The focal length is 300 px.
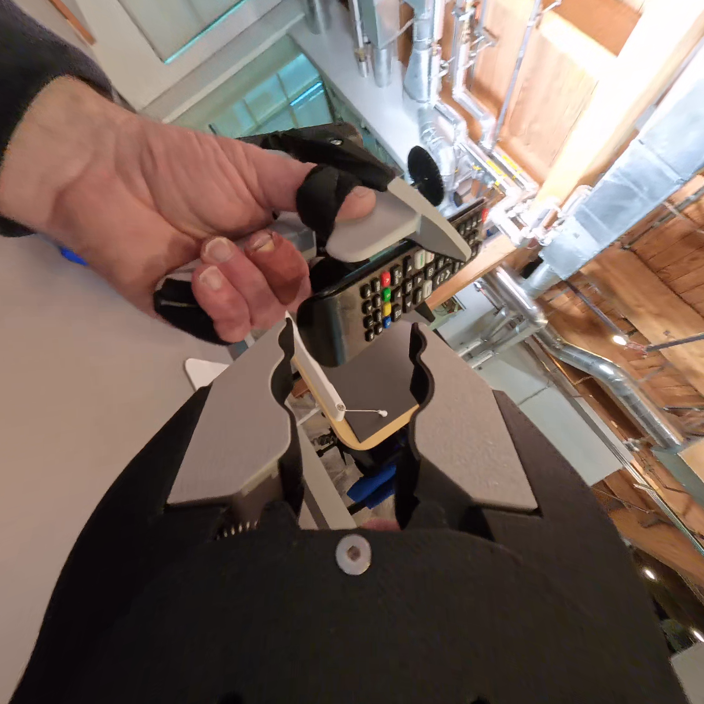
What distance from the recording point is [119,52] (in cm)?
357.3

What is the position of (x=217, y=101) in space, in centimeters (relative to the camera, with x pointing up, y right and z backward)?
(361.8, -194.0, -426.4)

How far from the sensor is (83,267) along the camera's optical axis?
41.0cm

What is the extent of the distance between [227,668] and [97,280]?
20.92 inches

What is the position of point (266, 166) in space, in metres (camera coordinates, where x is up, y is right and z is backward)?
(0.091, -0.042, -0.146)

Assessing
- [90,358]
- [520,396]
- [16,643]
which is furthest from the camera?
[520,396]

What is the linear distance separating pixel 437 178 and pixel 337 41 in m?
3.56

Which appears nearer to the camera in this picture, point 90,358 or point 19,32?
point 19,32

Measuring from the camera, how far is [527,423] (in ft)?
0.26

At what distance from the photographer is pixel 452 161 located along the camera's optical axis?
3.07 m

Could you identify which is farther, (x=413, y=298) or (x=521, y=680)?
(x=413, y=298)

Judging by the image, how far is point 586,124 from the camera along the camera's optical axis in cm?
191.6

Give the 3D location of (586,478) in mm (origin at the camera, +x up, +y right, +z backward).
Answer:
(-1761, 3263, -4117)

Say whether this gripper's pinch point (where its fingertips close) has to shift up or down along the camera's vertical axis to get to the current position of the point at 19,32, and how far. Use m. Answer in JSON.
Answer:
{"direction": "up", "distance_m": 0.111}

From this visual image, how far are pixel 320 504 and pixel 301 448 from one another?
0.14 meters

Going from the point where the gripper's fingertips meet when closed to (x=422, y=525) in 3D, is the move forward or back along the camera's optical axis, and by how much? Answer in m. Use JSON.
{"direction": "back", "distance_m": 0.096}

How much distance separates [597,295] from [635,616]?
14.369 ft

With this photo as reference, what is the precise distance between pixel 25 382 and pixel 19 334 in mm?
56

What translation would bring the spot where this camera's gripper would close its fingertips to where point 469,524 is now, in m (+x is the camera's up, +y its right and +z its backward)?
(-0.052, 0.025, 0.089)

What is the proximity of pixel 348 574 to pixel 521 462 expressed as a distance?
0.05 metres

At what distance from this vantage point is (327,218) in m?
0.14

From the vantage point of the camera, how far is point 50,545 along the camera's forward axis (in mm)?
210

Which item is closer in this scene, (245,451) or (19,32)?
(245,451)

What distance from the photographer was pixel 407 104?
331.7 centimetres

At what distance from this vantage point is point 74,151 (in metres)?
0.13

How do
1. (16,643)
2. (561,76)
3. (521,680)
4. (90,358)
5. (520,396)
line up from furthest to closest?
(520,396) > (561,76) > (90,358) > (16,643) > (521,680)

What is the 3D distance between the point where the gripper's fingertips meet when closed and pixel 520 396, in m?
5.04
